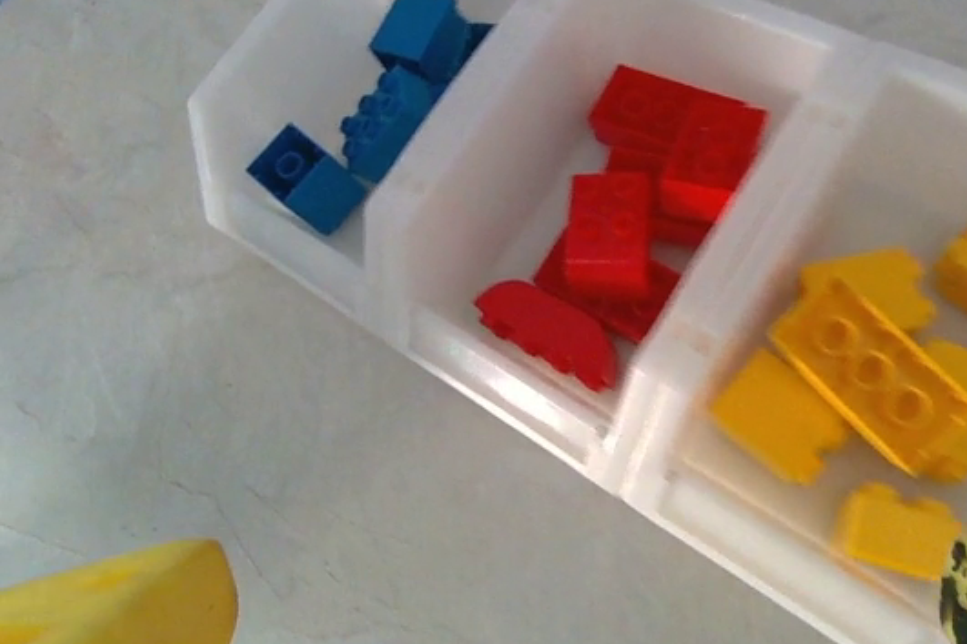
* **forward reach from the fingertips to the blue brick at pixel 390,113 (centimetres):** 27
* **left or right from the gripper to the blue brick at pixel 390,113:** left
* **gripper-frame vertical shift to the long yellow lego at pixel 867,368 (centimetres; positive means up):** -5
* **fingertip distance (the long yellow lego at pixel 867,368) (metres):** 0.18
